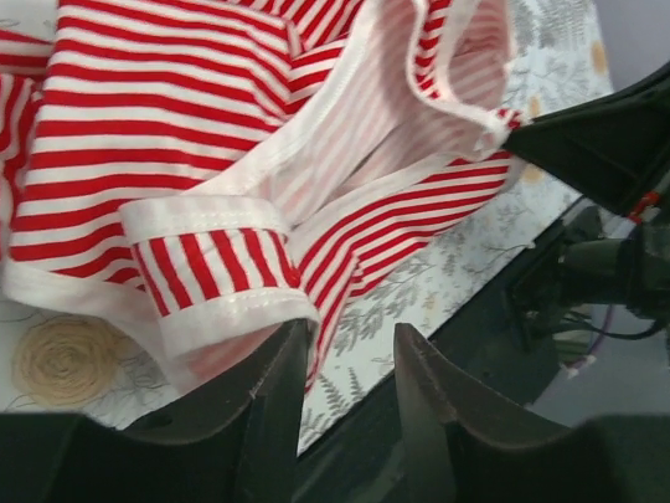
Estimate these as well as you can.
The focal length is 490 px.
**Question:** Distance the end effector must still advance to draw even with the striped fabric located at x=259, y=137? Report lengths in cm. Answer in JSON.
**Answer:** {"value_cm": 9.4}

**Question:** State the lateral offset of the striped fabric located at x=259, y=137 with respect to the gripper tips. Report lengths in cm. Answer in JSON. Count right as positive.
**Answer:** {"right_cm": -3.9}

